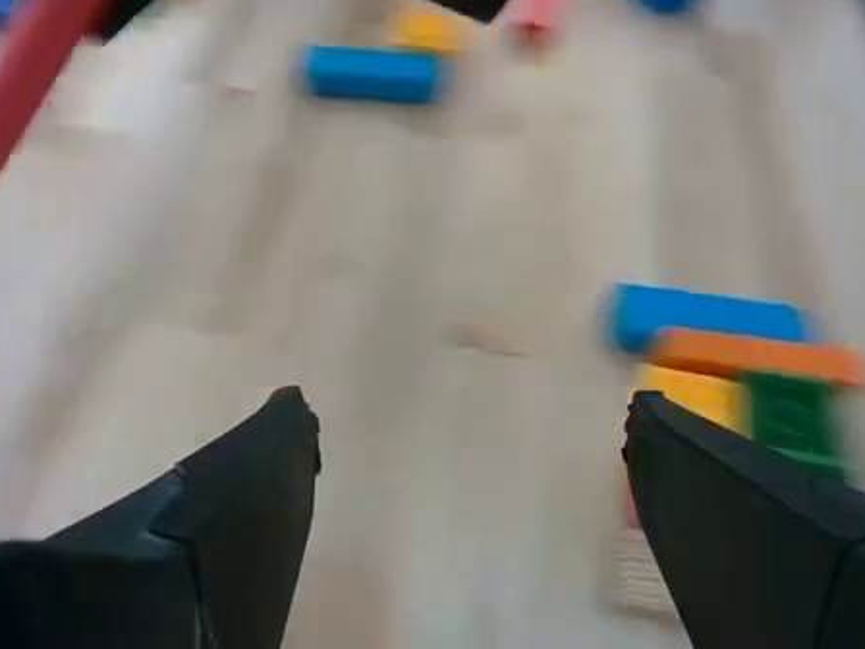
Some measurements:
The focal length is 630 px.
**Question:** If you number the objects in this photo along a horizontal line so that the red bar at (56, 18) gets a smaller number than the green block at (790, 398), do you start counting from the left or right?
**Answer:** left

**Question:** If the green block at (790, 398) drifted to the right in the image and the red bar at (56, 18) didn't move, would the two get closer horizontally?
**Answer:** no

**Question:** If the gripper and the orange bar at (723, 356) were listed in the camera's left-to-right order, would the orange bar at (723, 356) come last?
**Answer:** yes

